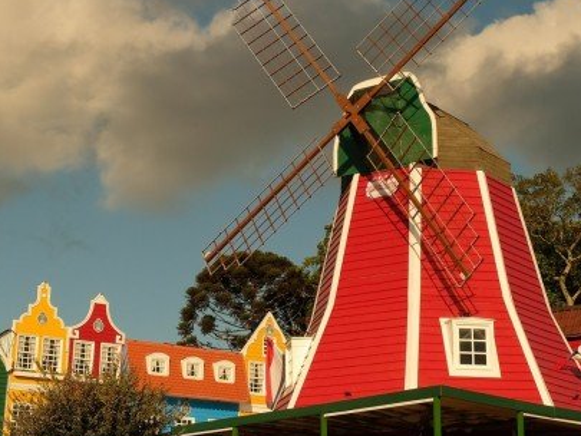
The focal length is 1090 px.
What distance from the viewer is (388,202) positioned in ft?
96.2

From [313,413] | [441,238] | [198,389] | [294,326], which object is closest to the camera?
[313,413]

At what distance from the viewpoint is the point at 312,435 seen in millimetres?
28499

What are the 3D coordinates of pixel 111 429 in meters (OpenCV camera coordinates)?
(-4.94, 5.82, 30.25)

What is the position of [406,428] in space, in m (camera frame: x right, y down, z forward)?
(2.83, 5.12, 26.94)

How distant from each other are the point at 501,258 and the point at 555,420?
19.5 ft

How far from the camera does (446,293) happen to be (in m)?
27.6

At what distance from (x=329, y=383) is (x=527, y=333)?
511cm

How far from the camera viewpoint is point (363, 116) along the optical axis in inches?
1209

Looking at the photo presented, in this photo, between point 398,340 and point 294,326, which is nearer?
point 398,340

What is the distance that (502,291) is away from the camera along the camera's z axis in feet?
91.3

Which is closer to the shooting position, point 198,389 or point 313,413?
point 313,413

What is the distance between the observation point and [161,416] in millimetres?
31990

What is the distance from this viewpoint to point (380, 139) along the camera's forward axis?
30190 millimetres

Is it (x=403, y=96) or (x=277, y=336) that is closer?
(x=403, y=96)

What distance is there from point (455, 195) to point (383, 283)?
118 inches

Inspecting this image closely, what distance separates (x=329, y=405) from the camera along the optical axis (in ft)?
76.3

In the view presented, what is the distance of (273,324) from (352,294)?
25298 mm

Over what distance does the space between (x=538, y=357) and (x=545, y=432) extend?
1901 millimetres

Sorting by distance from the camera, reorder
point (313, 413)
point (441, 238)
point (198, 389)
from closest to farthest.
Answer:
1. point (313, 413)
2. point (441, 238)
3. point (198, 389)

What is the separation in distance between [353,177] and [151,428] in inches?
361

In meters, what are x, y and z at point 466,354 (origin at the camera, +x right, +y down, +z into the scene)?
(4.30, 3.33, 26.84)

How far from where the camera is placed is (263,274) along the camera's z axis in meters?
68.5
